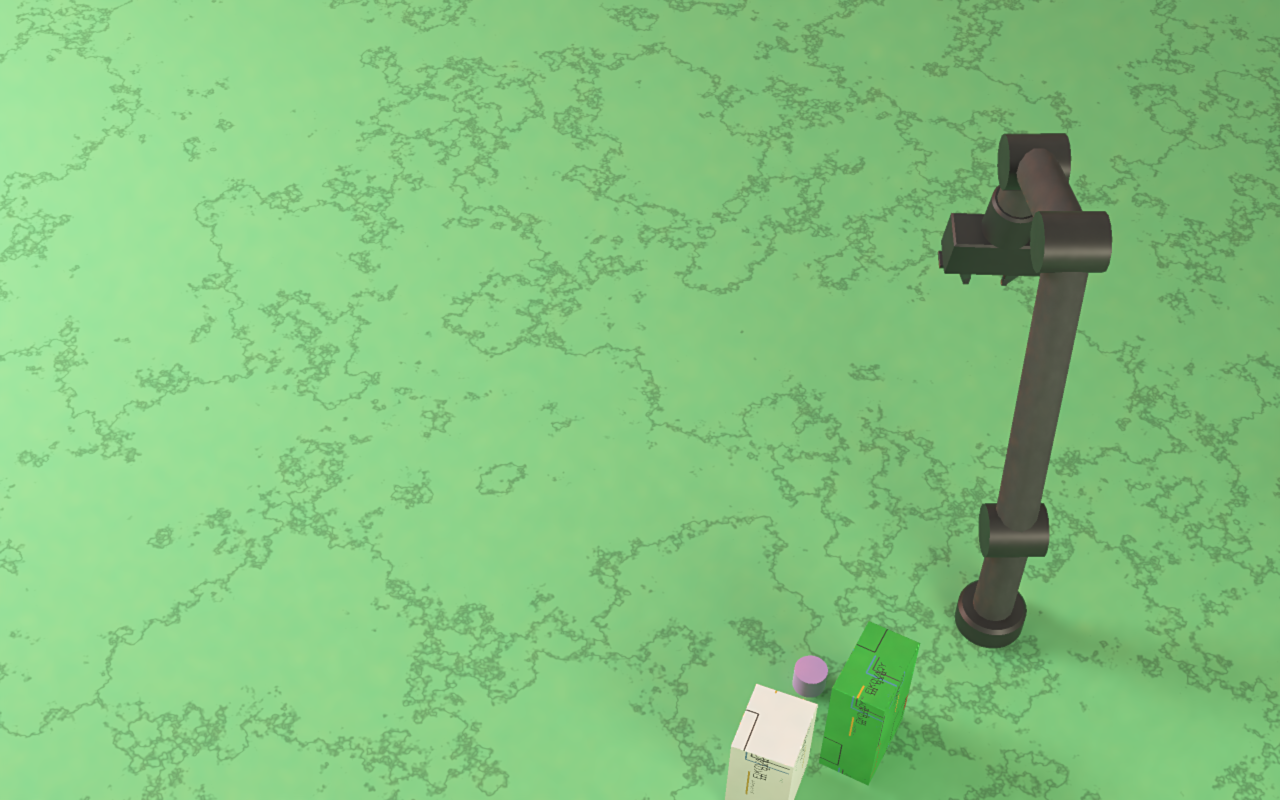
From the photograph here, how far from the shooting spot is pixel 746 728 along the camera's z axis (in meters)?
2.090

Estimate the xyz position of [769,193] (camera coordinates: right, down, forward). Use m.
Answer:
(0.178, -0.283, 2.786)

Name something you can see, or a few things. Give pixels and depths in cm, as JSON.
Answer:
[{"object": "box", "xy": [770, 747], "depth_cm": 207.6}]

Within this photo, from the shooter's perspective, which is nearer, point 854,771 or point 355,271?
point 854,771

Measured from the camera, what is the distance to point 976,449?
2.498 meters

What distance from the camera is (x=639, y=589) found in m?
2.347

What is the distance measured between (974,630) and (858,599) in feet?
0.461

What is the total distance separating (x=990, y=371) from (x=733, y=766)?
2.376ft

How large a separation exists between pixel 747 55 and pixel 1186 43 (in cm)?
65.8

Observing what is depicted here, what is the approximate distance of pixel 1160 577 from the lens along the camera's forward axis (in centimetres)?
237.9

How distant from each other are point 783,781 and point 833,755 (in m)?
0.108

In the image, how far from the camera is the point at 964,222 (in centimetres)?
224.3

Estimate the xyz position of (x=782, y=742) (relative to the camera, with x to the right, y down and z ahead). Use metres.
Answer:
(0.146, 0.351, 2.081)

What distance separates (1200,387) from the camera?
8.447 ft

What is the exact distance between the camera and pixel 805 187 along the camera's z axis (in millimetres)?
2796

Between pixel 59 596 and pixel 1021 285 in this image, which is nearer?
pixel 59 596

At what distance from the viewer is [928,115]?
2.900m

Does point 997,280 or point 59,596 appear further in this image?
point 997,280
